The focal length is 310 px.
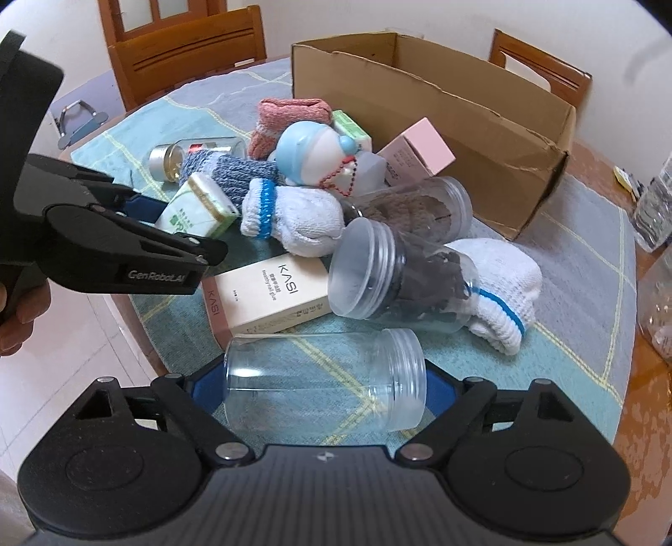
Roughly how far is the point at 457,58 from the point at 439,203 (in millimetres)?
299

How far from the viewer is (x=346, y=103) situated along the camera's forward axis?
26.8 cm

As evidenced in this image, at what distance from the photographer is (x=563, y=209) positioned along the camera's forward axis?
0.928ft

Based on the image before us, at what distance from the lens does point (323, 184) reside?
196 millimetres

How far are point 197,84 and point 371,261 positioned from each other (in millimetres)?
519

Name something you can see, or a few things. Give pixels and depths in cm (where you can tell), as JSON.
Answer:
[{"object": "KASI box", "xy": [269, 294], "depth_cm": 18.2}, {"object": "checked cloth", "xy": [580, 261], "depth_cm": 23.9}, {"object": "empty clear jar", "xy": [324, 380]}]

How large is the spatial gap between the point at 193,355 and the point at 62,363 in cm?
112.7

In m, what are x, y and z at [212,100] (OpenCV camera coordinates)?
(-0.170, -0.283, 0.387)

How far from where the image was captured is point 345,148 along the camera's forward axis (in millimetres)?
186

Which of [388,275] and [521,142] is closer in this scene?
[388,275]

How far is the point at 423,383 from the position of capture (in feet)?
0.37

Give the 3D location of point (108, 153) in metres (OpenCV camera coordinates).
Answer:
(-0.296, -0.185, 0.322)

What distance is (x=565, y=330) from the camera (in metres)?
0.20

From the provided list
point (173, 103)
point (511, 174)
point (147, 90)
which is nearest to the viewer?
point (511, 174)

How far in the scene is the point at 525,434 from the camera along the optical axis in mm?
55

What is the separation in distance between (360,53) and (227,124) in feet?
0.67

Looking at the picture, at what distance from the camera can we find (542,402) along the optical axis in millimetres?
73

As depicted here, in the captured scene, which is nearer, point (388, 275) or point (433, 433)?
point (433, 433)
